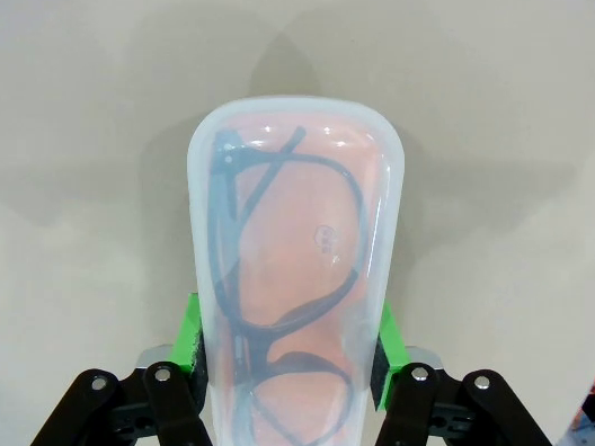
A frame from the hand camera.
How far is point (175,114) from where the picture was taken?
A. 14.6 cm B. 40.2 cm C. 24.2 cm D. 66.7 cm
A
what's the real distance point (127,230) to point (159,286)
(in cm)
3.0 cm.
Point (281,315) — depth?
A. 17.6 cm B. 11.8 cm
B
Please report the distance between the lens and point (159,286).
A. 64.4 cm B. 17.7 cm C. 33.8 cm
B
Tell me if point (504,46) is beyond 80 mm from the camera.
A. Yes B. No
A
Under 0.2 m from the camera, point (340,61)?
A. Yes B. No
A
